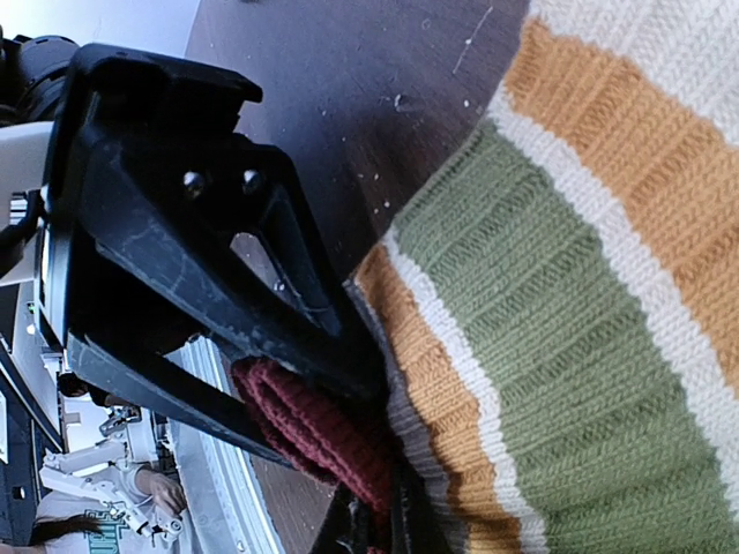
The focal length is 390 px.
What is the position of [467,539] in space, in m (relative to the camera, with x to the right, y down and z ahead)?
(0.019, 0.056, 0.068)

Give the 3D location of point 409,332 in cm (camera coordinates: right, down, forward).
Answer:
(0.7, 1.2, 8.1)

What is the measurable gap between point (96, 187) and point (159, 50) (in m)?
0.558

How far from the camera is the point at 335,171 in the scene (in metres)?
0.122

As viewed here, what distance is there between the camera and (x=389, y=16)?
97 mm

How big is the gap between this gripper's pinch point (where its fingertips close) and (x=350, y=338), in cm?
4.0

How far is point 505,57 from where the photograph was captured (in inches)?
2.73

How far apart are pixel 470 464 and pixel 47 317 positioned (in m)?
0.130

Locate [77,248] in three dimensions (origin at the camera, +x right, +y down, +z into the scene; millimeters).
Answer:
(-75, -7, 79)

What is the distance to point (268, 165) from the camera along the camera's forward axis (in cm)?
10.9

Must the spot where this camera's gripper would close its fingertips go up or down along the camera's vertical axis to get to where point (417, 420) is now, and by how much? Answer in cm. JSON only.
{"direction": "up", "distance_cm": 2.4}

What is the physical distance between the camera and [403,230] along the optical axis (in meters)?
0.085

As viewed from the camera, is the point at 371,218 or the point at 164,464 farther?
the point at 164,464

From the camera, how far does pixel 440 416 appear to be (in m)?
0.072

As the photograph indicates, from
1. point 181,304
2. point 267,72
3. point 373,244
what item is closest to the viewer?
point 181,304

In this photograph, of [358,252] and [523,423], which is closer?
[523,423]

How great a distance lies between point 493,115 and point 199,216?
0.064 m

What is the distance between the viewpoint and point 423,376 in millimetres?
77

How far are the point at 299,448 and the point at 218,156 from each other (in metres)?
0.076

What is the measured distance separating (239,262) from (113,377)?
0.057 meters

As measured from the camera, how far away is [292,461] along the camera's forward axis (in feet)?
0.283

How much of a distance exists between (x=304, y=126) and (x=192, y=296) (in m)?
0.090

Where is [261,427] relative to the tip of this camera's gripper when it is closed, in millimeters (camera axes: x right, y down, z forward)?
(-30, -16, 0)

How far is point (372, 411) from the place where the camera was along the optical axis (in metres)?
0.087

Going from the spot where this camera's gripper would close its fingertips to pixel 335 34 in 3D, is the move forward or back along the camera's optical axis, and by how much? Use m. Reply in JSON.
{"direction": "forward", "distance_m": 0.030}

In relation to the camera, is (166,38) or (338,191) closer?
(338,191)

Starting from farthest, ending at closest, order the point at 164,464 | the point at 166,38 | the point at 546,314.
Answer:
the point at 164,464
the point at 166,38
the point at 546,314
